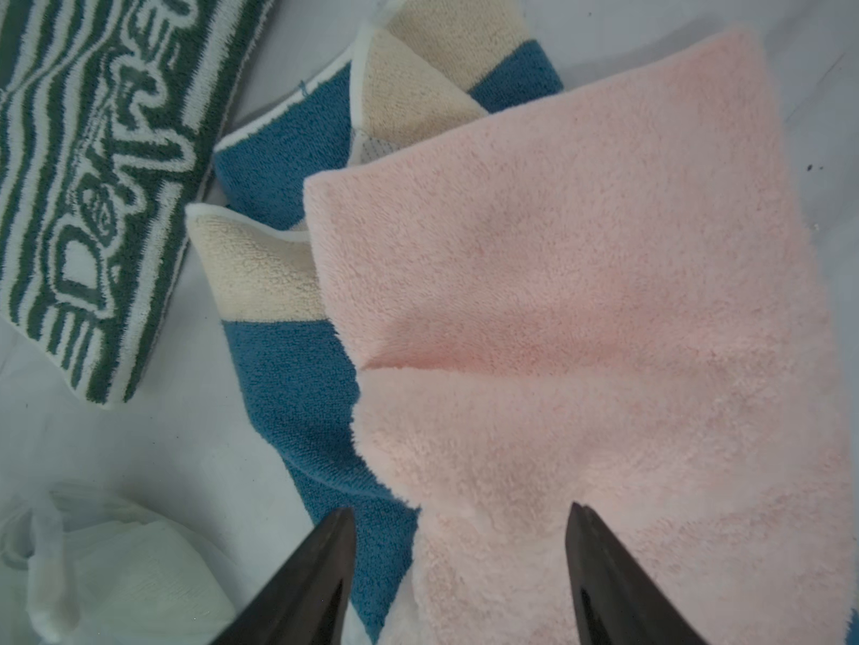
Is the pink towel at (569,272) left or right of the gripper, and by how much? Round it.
right 4 centimeters
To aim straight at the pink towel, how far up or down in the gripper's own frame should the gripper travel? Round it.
up 4 centimeters
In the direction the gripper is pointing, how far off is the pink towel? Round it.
roughly 8 centimeters
